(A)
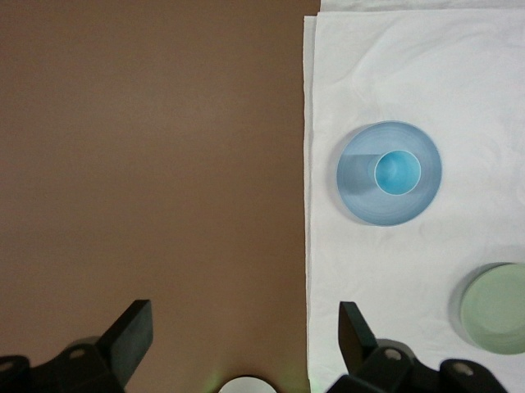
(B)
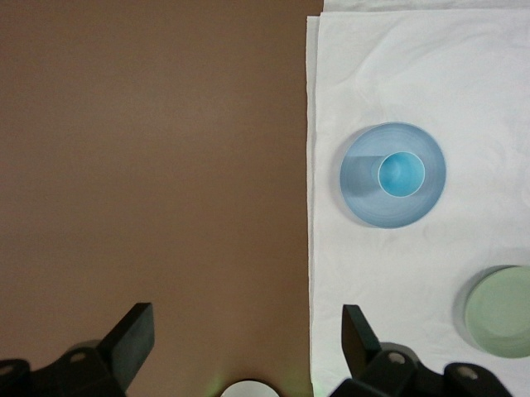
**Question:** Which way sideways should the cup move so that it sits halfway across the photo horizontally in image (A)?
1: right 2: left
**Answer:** 2

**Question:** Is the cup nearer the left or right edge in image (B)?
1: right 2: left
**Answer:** 1

